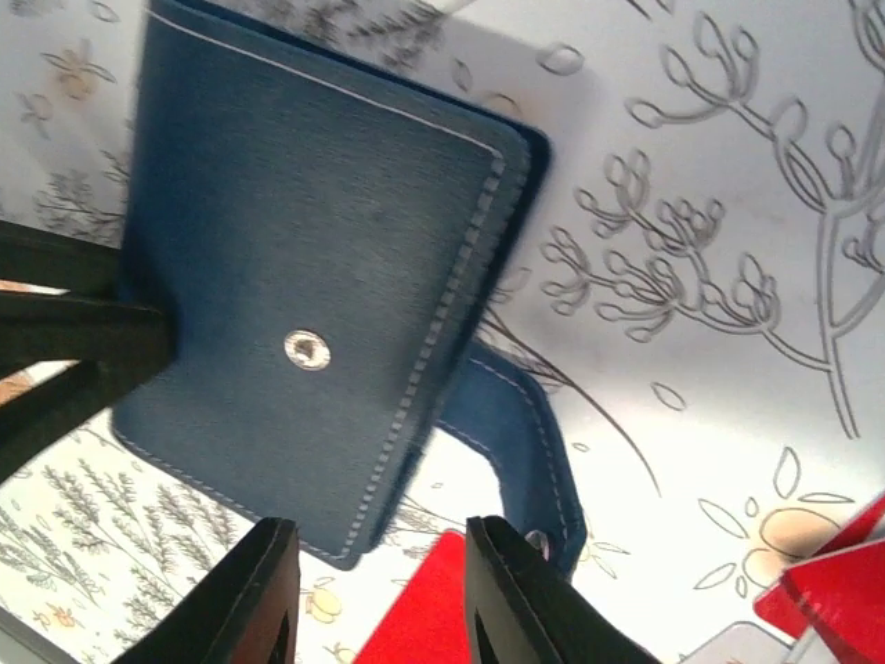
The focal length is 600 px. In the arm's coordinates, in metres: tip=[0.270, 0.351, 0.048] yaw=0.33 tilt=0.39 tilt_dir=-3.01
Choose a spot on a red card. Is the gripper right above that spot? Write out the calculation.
Red card: pixel (421, 635)
Where the gripper would land: (455, 436)
Gap right in the picture ≈ -0.008 m
Gap up in the picture ≈ -0.065 m
Picture right, in the arm's axes = (cos(yaw), sin(yaw)) = (cos(0.33), sin(0.33)) = (0.946, 0.324)
Picture up, in the arm's axes = (-sin(yaw), cos(yaw)) = (-0.324, 0.946)
Move = gap right · picture right + gap up · picture up = -0.008 · (0.946, 0.324) + (-0.065) · (-0.324, 0.946) = (0.013, -0.064) m
New position = tip + move = (0.270, 0.351) + (0.013, -0.064) = (0.283, 0.287) m
Length of the move = √(0.013² + (-0.064)²) = 0.065 m
Lined up (within 0.02 m)? 0.065 ≥ 0.02, so no
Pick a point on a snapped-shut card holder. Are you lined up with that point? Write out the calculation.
Snapped-shut card holder: pixel (332, 187)
Where the gripper would land: (455, 436)
Gap right in the picture ≈ -0.019 m
Gap up in the picture ≈ 0.053 m
Picture right, in the arm's axes = (cos(yaw), sin(yaw)) = (cos(0.33), sin(0.33)) = (0.946, 0.324)
Picture up, in the arm's axes = (-sin(yaw), cos(yaw)) = (-0.324, 0.946)
Move = gap right · picture right + gap up · picture up = -0.019 · (0.946, 0.324) + 0.053 · (-0.324, 0.946) = (-0.035, 0.044) m
New position = tip + move = (0.270, 0.351) + (-0.035, 0.044) = (0.235, 0.395) m
Length of the move = √((-0.035)² + 0.044²) = 0.056 m
Lined up (within 0.02 m)? 0.056 ≥ 0.02, so no
